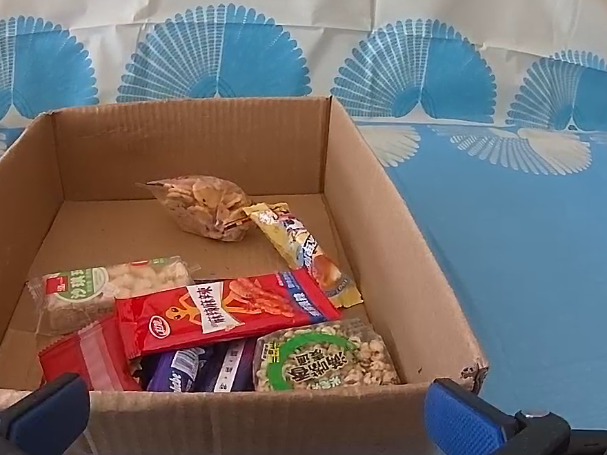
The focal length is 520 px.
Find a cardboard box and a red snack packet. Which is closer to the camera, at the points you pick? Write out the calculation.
Cardboard box: pixel (61, 203), depth: about 49.7 cm
Red snack packet: pixel (203, 314), depth: about 32.5 cm
Depths: 32.5 < 49.7
Closer to the camera: red snack packet
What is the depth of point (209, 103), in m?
0.450
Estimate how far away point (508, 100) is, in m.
0.720
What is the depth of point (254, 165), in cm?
48.6
